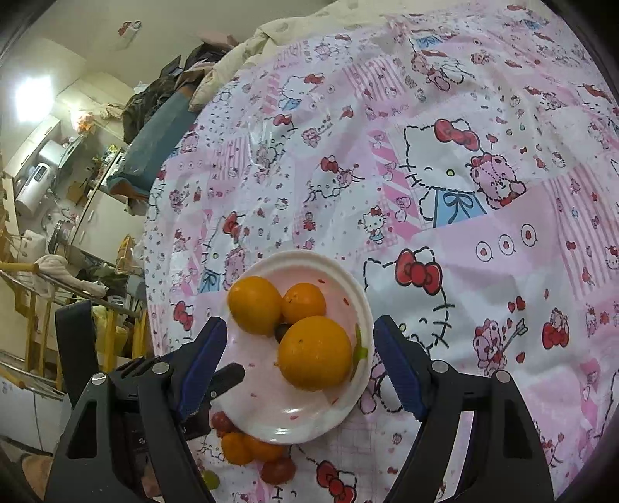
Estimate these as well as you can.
the point at column 116, row 231 to the point at column 270, row 66 straight line (cm):
233.3
depth order the point at column 183, row 166 vs the point at column 205, row 444 - farther:
point at column 183, row 166
depth gap the point at column 116, row 231 vs the point at column 270, row 66 (cm):
145.2
the point at column 117, row 189 distance from lens (cm):
40.1
the point at column 269, row 64 or the point at column 423, row 184 in front:
point at column 423, row 184
